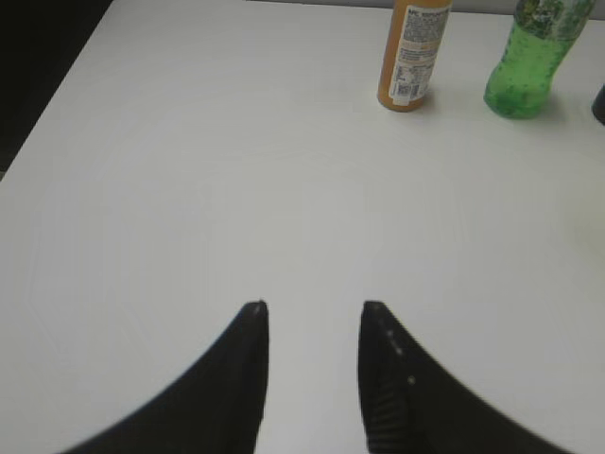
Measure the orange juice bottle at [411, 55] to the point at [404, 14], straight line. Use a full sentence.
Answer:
A string stretched from the orange juice bottle at [411, 55] to the point at [404, 14] would measure 1.5 inches.
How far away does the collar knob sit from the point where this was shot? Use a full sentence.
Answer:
I can't spot any collar knob.
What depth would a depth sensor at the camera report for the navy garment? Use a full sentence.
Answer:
I don't see the navy garment anywhere in the frame.
